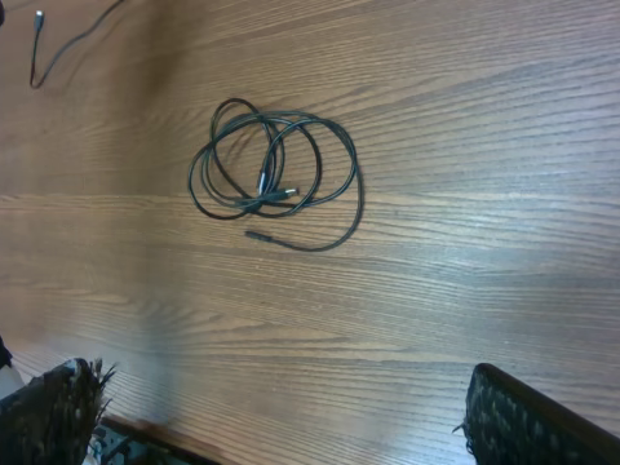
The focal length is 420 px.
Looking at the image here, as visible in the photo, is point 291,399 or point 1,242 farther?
point 1,242

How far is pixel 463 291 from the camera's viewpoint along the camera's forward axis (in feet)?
1.39

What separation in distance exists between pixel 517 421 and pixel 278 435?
50.2cm

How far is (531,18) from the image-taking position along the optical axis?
0.40 m

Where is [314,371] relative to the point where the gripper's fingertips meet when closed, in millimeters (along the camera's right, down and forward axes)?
(10, 130, 404)

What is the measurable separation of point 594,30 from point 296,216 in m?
0.34

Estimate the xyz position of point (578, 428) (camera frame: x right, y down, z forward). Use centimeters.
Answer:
(4.1, 3.0, 6.7)

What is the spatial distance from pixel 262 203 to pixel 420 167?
0.20 metres

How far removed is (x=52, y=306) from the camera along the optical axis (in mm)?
742

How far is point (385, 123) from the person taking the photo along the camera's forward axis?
18.12 inches

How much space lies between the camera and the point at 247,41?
0.54 m

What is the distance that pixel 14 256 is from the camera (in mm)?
800

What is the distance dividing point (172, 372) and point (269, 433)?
0.17 m

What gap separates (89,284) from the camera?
0.69 metres

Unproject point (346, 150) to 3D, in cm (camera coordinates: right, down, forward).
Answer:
(4.1, -9.3, 48.1)

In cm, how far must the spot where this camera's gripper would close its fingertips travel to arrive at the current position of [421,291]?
36.9

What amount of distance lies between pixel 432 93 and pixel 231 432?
48.4 cm

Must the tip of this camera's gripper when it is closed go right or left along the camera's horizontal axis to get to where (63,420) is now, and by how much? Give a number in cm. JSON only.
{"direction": "left", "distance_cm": 4.1}

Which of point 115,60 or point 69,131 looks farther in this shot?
point 69,131

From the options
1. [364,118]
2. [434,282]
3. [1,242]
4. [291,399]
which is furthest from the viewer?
[1,242]

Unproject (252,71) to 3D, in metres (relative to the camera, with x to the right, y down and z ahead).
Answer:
(-0.075, -0.209, 0.539)

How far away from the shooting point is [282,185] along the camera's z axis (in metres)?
0.52

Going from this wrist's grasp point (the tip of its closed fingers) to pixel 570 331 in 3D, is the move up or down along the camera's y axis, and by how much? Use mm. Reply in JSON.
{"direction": "down", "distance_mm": 54}

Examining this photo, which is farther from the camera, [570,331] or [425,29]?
[425,29]

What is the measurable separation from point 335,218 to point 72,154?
20.35 inches

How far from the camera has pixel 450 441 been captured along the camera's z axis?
0.43 metres

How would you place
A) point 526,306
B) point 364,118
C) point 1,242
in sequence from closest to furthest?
point 526,306
point 364,118
point 1,242
